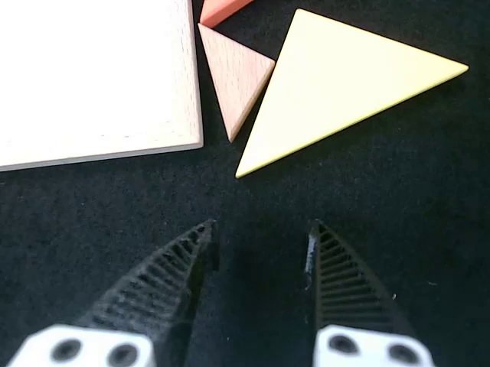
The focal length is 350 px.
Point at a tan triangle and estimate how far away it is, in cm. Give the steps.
Location: (234, 76)
Opposite edges: (213, 83), (273, 66)
Size in the image = √((273 − 213)² + (83 − 66)²) = 62 px
Physical size ≈ 2.4 cm
Distance = focal length × physical size / size in the image = 350 × 2.4 / 62 = 13.5 cm
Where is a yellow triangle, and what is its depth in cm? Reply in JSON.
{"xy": [336, 88], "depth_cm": 13.1}
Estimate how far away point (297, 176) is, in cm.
13.4
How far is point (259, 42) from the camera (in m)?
0.141
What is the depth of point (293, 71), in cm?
13.3
